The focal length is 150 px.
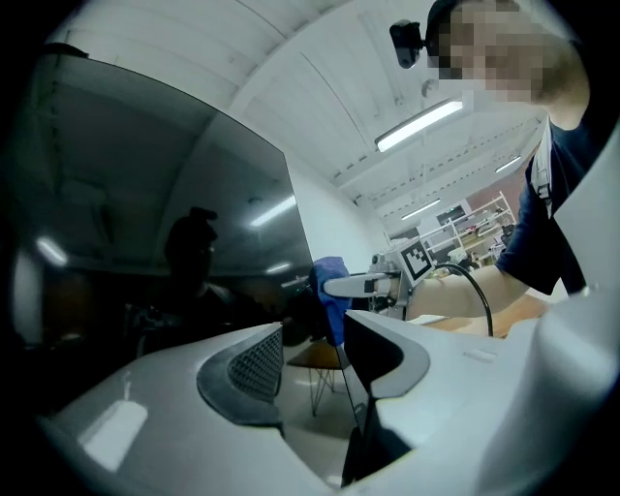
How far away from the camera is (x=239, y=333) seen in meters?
0.077

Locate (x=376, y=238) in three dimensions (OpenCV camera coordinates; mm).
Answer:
(1195, -119, 2583)

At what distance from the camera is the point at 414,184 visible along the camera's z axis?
271.5cm

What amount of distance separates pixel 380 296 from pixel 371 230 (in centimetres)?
267.3

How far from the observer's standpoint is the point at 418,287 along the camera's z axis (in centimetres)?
21.4

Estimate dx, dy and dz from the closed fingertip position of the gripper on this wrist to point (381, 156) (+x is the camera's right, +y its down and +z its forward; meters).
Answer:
(0.951, -1.285, 1.626)

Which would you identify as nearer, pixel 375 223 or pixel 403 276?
pixel 403 276

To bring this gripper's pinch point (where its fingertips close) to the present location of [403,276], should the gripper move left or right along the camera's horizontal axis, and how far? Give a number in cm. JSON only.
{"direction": "right", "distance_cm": 13.6}

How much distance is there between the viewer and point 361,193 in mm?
2814

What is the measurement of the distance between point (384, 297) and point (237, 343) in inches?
8.92

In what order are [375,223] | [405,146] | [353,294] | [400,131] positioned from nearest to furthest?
[353,294], [400,131], [405,146], [375,223]

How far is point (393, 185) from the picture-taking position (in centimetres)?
277.3

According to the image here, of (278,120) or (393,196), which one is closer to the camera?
(278,120)

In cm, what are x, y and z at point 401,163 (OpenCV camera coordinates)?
(155.6, -142.7, 211.5)

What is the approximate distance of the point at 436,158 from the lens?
205.7 cm

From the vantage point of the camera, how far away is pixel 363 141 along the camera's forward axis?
1608mm

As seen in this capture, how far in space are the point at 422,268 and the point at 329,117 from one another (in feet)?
5.559

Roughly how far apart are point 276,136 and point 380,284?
1691 mm

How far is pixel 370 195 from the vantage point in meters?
2.948

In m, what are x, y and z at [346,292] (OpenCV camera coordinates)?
(0.050, 0.068, 0.202)

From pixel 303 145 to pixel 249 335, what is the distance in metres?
1.875

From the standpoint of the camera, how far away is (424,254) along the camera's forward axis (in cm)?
21.7

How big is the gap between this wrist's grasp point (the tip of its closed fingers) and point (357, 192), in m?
2.987

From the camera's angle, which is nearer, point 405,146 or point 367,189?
point 405,146

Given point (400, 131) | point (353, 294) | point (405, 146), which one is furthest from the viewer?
point (405, 146)

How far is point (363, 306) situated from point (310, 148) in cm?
184.2
